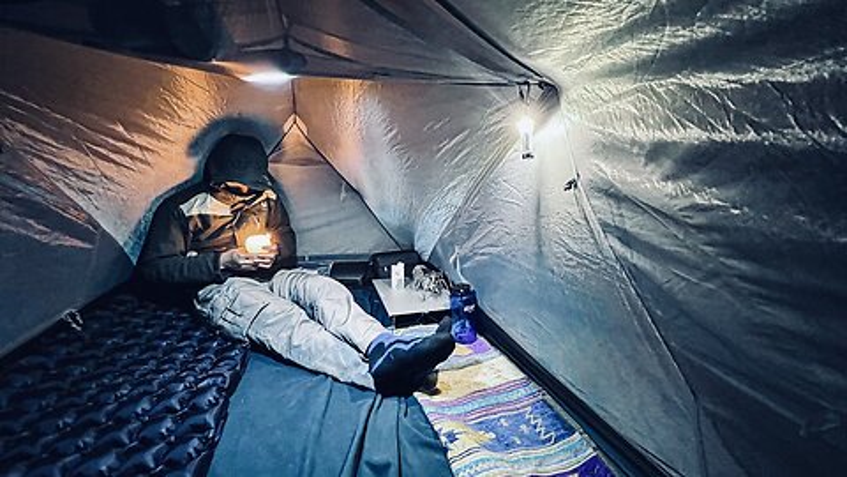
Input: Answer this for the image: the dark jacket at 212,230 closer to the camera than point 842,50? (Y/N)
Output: N
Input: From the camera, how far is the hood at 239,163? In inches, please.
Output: about 83in
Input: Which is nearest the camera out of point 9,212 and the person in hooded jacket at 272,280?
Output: point 9,212
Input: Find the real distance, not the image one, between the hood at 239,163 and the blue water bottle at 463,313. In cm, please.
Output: about 98cm
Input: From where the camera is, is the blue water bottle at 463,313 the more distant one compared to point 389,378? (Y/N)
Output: Y
